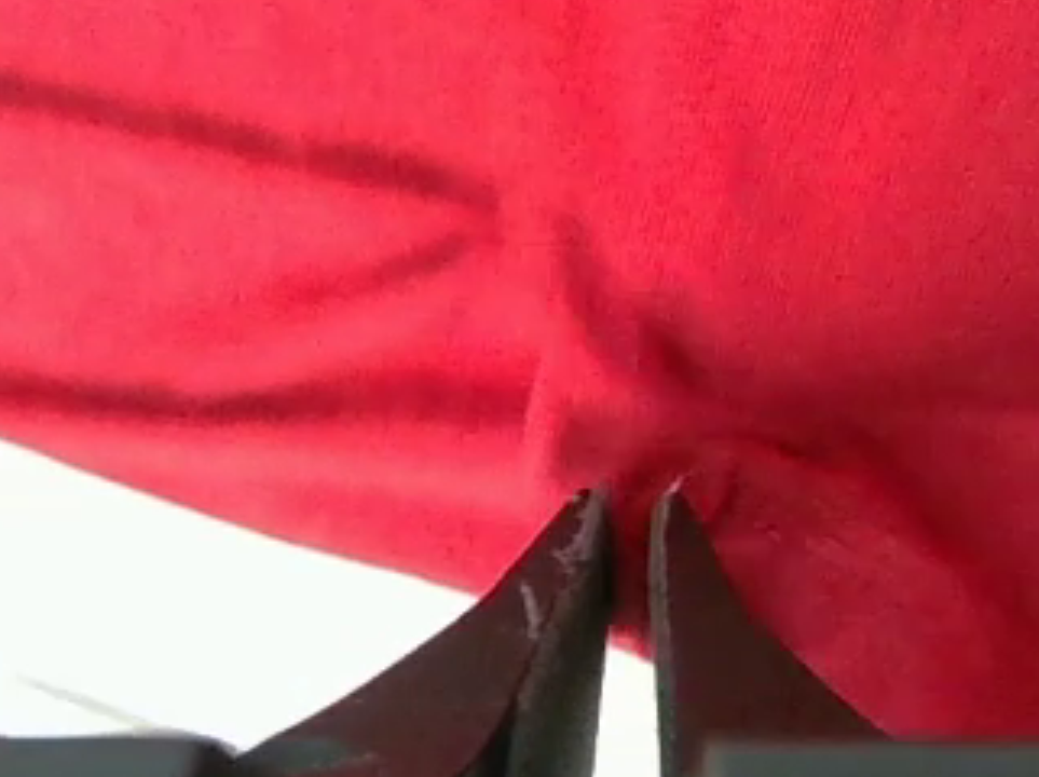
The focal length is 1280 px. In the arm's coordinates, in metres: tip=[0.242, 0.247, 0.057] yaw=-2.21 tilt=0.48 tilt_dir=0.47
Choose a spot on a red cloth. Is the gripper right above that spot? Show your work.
Red cloth: at (1027, 89)
Where the gripper would land: (755, 343)
Error right in the image ≈ 0.029 m
Error up in the image ≈ 0.041 m
Image right, in the arm's axes = (cos(yaw), sin(yaw)) = (cos(-2.21), sin(-2.21)) = (-0.597, -0.803)
Image up, in the arm's axes = (-sin(yaw), cos(yaw)) = (0.803, -0.597)
Move = error right · image right + error up · image up = 0.029 · (-0.597, -0.803) + 0.041 · (0.803, -0.597) = (0.016, -0.048) m
Goal = tip + move = (0.242, 0.247) + (0.016, -0.048) = (0.258, 0.199) m
Length of the move = √(0.016² + (-0.048)²) = 0.051 m
Lined up (within 0.02 m)? 0.051 ≥ 0.02, so no
